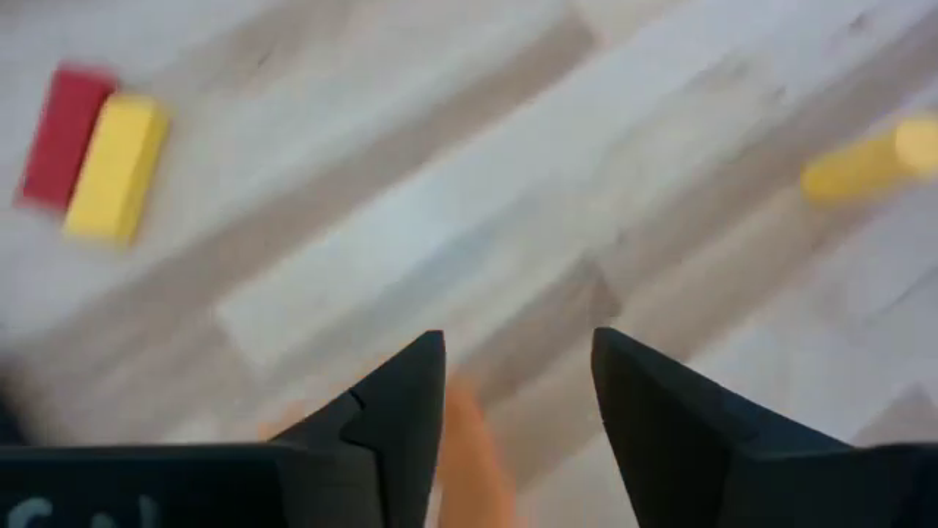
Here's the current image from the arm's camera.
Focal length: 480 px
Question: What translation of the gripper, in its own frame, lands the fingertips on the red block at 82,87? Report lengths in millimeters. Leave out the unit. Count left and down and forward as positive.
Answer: 217, -61, 168

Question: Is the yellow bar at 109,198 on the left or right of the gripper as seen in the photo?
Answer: left

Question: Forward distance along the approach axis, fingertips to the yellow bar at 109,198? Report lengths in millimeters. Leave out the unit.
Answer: 141

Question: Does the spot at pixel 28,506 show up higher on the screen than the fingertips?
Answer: no

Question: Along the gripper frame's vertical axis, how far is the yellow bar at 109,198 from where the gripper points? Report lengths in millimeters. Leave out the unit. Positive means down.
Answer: -7

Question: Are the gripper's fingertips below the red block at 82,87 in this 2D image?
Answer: yes

